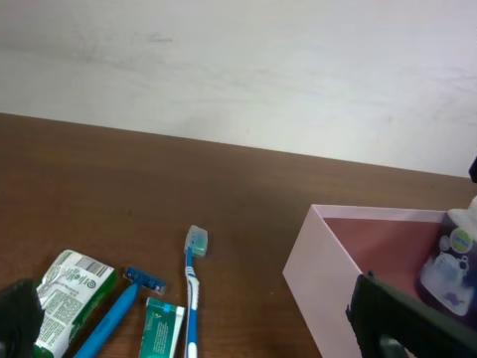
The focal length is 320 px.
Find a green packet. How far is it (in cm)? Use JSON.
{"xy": [79, 278], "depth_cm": 26.2}
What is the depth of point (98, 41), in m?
0.540
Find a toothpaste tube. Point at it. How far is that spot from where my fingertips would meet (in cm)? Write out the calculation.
Where the fingertips would meet: pixel (195, 293), depth ≈ 9.5 cm
Toothpaste tube: pixel (165, 314), depth ≈ 27.1 cm
Ahead = object depth - fingertip depth = 27.1 - 9.5 = 17.6 cm
Right of the fingertips ≈ -2.7 cm
Down from the fingertips ≈ 8.0 cm
Straight-line distance = √(ahead² + right² + down²) = √(17.6² + (-2.7)² + 8.0²) = 19.5 cm
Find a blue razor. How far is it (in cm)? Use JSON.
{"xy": [143, 279], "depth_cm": 29.9}
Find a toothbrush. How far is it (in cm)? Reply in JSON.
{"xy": [196, 240], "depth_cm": 35.6}
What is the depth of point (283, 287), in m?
0.334
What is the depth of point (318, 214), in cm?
30.4
